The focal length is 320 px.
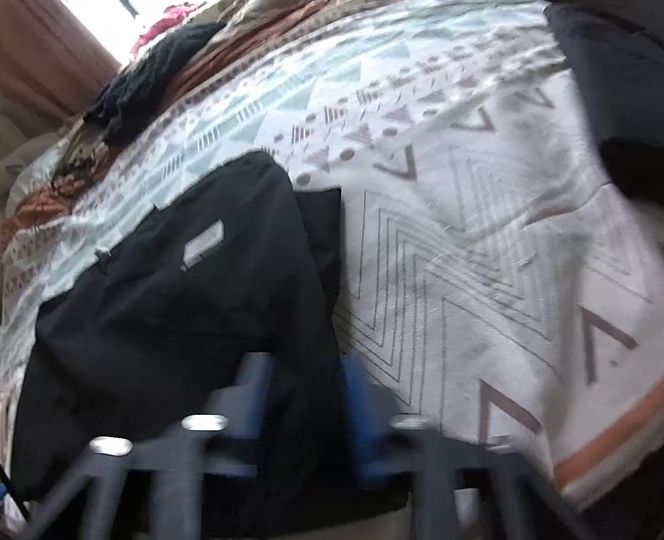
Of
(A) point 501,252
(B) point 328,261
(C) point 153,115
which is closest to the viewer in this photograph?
(A) point 501,252

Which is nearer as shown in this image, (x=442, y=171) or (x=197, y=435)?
(x=197, y=435)

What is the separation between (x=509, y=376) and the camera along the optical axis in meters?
0.133

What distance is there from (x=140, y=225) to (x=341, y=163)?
0.253 m

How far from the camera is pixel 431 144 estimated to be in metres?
0.238

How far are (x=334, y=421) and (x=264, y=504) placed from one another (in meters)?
0.057

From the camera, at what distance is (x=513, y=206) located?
17.7 cm

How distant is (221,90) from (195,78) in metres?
0.196

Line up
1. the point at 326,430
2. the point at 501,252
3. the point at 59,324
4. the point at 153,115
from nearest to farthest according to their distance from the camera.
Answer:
1. the point at 326,430
2. the point at 501,252
3. the point at 59,324
4. the point at 153,115

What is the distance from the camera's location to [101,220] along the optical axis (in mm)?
525

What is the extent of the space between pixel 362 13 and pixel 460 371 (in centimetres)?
70.4

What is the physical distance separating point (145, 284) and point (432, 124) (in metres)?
0.286

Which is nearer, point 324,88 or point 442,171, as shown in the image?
point 442,171

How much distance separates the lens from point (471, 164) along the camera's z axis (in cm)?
20.9

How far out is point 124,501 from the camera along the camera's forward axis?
0.044 meters

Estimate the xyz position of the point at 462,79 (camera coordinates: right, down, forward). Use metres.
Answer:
(0.139, -0.197, 0.272)

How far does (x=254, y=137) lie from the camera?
384 millimetres

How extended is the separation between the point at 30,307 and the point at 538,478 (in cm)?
93.3

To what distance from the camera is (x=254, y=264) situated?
197mm

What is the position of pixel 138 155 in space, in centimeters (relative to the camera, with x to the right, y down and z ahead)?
(-43.9, -27.1, 61.3)

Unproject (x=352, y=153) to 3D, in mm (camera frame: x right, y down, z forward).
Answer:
(19, -103, 273)

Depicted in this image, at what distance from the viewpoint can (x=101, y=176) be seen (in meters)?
0.709

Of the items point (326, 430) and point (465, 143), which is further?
point (465, 143)
